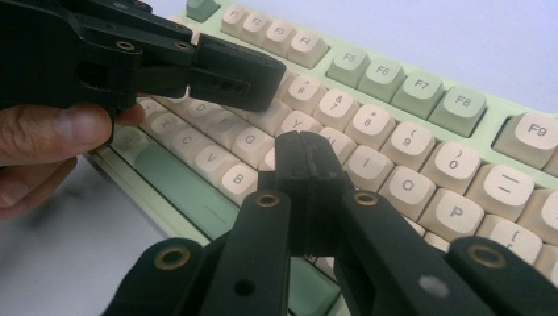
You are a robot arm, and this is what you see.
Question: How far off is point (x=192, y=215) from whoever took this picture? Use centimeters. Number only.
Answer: 12.7

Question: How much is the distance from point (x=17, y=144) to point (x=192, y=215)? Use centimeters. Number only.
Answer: 6.6

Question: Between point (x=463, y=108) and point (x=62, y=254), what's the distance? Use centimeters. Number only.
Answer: 21.3

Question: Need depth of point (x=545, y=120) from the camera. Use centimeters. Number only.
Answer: 11.1

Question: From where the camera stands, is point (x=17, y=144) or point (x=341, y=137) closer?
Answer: point (x=17, y=144)

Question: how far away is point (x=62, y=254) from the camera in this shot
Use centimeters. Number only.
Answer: 15.5

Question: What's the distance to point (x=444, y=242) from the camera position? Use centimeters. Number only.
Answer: 10.4

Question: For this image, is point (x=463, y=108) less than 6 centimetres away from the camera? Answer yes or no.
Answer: No

